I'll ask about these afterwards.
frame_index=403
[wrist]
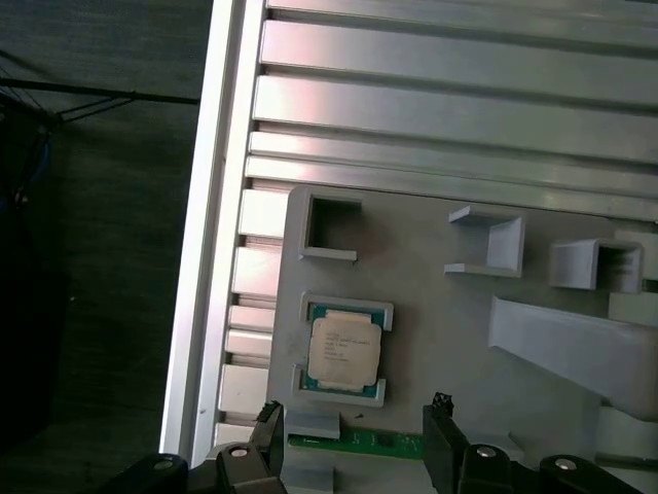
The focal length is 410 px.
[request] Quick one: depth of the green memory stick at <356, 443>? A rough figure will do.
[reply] 246mm
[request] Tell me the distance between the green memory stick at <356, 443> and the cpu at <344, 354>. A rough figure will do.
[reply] 53mm
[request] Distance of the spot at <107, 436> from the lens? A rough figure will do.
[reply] 1104mm
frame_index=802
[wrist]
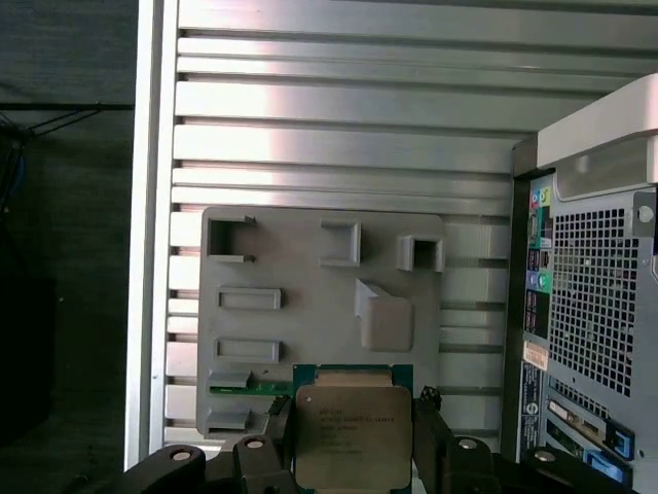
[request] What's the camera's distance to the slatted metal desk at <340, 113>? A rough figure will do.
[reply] 369mm
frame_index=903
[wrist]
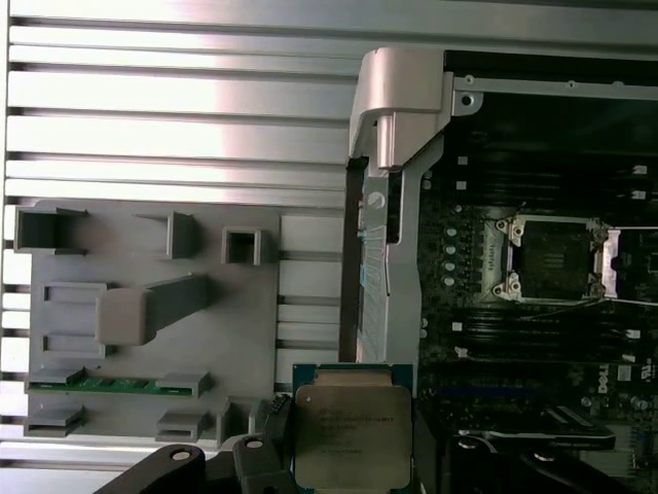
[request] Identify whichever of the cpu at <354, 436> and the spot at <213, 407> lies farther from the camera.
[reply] the spot at <213, 407>
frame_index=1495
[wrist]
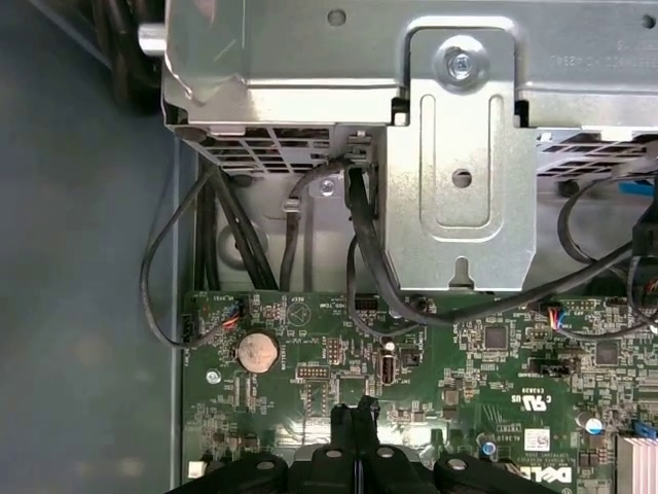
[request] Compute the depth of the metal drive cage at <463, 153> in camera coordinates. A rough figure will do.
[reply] 130mm
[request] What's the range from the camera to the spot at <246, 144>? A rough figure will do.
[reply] 161mm
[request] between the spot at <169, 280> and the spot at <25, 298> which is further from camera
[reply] the spot at <169, 280>
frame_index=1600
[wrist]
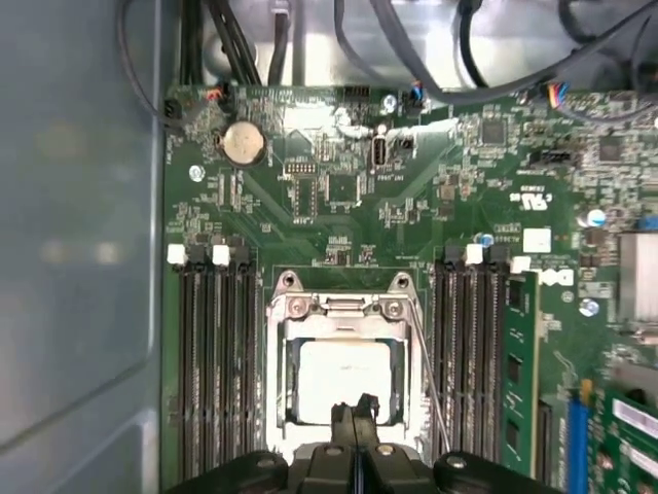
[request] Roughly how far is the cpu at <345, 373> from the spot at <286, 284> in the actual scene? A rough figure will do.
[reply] 51mm
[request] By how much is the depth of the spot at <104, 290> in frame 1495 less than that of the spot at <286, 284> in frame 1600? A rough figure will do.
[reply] 58mm
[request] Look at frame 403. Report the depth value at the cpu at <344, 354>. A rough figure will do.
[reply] 251mm
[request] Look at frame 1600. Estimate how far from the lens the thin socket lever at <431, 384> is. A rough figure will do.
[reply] 200mm
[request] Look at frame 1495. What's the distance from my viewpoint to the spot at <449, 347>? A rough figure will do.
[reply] 212mm
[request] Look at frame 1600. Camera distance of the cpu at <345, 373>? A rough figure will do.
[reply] 194mm
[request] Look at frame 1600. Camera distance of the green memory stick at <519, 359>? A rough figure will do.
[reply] 180mm
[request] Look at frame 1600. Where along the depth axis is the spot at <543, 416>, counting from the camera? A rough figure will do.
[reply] 191mm
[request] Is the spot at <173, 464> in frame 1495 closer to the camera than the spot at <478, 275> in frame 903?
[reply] yes
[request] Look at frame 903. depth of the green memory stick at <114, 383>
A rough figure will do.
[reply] 345mm
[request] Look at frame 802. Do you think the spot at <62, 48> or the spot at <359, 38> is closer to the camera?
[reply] the spot at <359, 38>
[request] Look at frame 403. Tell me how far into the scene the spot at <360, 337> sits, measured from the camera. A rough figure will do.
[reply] 252mm
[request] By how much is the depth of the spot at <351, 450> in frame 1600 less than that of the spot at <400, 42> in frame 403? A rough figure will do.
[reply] 168mm
